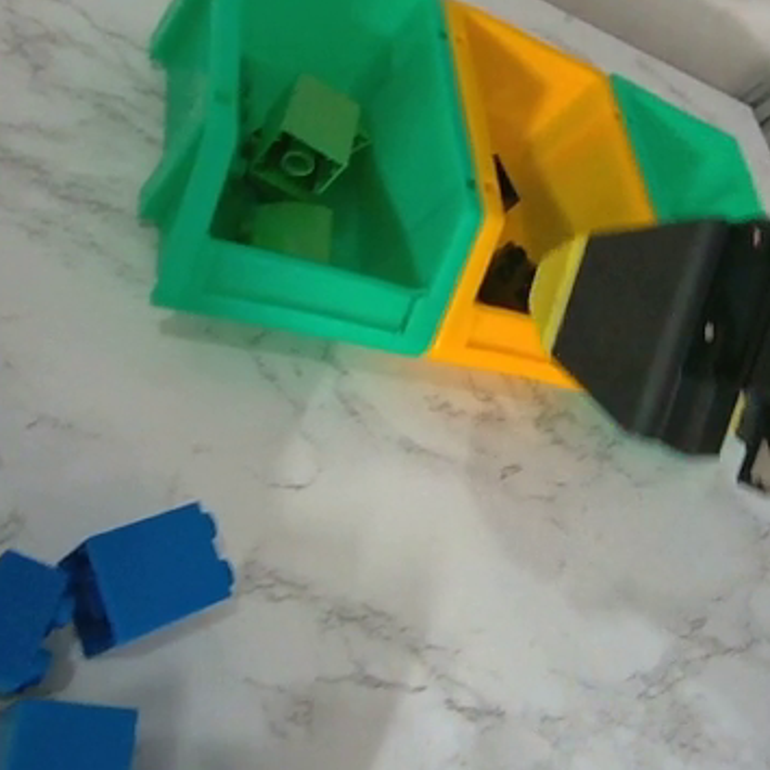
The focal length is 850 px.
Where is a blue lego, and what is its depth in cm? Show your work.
Location: (148, 578)
Edges: (128, 526), (164, 628)
Size in pixels = √((164 - 128)² + (628 - 526)²) = 108 px
Real size ≈ 3.2 cm
Distance = focal length · real size / size in pixels = 850 · 3.2 / 108 = 25.2 cm
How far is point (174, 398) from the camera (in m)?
0.320
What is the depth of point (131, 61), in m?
0.389
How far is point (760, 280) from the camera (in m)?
0.210
